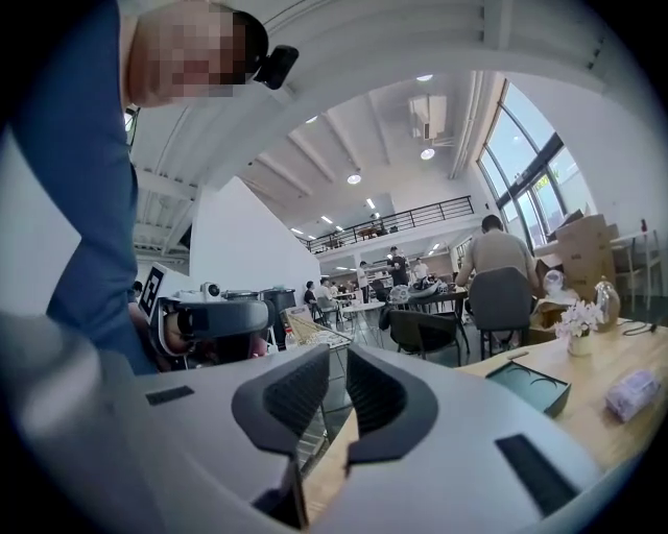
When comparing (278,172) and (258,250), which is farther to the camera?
(278,172)

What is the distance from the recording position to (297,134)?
4392 mm

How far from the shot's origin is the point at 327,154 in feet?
17.888

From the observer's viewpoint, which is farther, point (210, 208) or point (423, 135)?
point (423, 135)

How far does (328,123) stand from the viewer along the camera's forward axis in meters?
4.149

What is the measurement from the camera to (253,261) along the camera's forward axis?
2713mm

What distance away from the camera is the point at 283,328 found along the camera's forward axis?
8.431 ft

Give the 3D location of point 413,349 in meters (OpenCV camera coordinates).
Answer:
(0.528, 0.559, 0.950)

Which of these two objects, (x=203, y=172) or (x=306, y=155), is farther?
(x=306, y=155)

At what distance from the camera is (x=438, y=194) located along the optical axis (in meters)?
5.663

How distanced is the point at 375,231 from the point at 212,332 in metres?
7.073

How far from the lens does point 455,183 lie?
533.2cm

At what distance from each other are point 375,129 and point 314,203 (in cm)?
419.1

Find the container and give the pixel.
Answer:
(528, 387)

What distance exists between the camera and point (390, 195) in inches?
255.11

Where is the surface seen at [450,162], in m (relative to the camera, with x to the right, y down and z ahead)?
(4.895, -4.596, 5.158)

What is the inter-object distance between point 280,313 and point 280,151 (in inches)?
221.44

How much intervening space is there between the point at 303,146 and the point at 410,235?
5.294m
